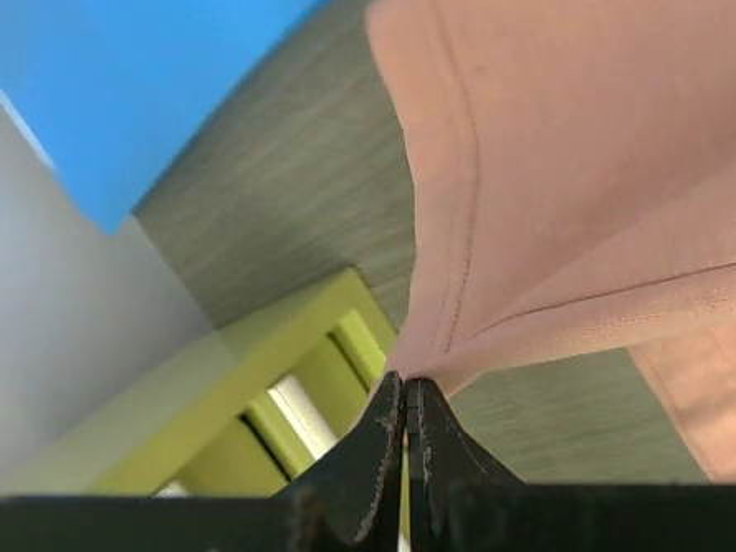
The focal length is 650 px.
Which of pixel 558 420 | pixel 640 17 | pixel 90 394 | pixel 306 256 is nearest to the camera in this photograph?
pixel 640 17

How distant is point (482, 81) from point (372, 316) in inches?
4.95

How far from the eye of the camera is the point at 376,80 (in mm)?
252

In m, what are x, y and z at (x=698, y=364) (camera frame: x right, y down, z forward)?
(0.123, 0.033, 0.231)

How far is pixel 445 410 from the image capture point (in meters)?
0.12

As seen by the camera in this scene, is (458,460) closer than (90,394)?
Yes

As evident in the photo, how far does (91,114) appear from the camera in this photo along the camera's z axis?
0.33m

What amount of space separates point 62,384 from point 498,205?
11.12 inches

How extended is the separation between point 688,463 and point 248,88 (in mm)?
243

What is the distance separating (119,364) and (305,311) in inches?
6.75

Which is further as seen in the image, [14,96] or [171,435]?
[14,96]

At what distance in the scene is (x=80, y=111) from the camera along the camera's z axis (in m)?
0.34

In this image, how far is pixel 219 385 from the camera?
23.5 cm

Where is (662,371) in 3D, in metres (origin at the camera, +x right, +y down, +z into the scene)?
(0.114, 0.037, 0.240)

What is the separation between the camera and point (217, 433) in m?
0.23

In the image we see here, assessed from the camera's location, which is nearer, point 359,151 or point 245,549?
point 245,549

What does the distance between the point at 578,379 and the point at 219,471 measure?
0.15 meters

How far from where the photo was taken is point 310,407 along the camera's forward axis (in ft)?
0.85

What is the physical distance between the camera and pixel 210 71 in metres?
0.27

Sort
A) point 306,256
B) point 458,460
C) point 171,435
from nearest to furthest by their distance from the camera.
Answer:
point 458,460, point 171,435, point 306,256

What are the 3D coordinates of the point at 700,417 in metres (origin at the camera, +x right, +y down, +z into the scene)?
(0.130, 0.055, 0.240)

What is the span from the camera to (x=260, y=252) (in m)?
0.33

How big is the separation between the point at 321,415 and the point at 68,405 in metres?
0.18
